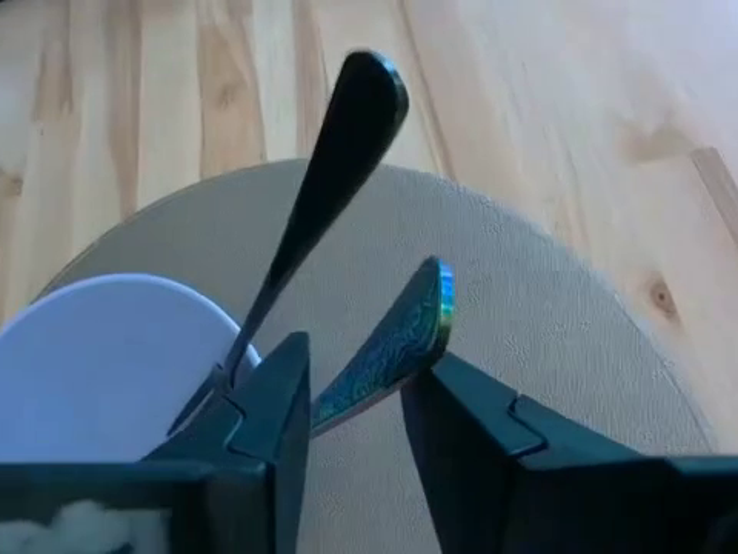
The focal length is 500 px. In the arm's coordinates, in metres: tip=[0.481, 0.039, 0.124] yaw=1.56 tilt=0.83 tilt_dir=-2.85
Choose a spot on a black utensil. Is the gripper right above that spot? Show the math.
Black utensil: pixel (317, 202)
Spot straight below the gripper: (365, 357)
Offset right in the image ≈ -0.008 m
Offset up in the image ≈ 0.035 m
Image right, in the arm's axes = (cos(yaw), sin(yaw)) = (cos(1.56), sin(1.56)) = (0.011, 1.000)
Image up, in the arm's axes = (-sin(yaw), cos(yaw)) = (-1.000, 0.011)
Move = offset right × image right + offset up × image up = -0.008 × (0.011, 1.000) + 0.035 × (-1.000, 0.011) = (-0.035, -0.008) m
Goal = tip + move = (0.481, 0.039) + (-0.035, -0.008) = (0.446, 0.031) m
Length of the move = √((-0.035)² + (-0.008)²) = 0.036 m
Lined up (within 0.02 m)? 0.036 ≥ 0.02, so no
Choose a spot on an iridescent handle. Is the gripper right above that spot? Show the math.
Iridescent handle: pixel (392, 350)
Spot straight below the gripper: (365, 357)
Offset right in the image ≈ 0.009 m
Offset up in the image ≈ -0.005 m
Image right, in the arm's axes = (cos(yaw), sin(yaw)) = (cos(1.56), sin(1.56)) = (0.011, 1.000)
Image up, in the arm's axes = (-sin(yaw), cos(yaw)) = (-1.000, 0.011)
Move = offset right × image right + offset up × image up = 0.009 × (0.011, 1.000) + (-0.005) × (-1.000, 0.011) = (0.005, 0.009) m
Goal = tip + move = (0.481, 0.039) + (0.005, 0.009) = (0.486, 0.048) m
Length of the move = √(0.005² + 0.009²) = 0.010 m
Lined up (within 0.02 m)? 0.010 < 0.02, so yes
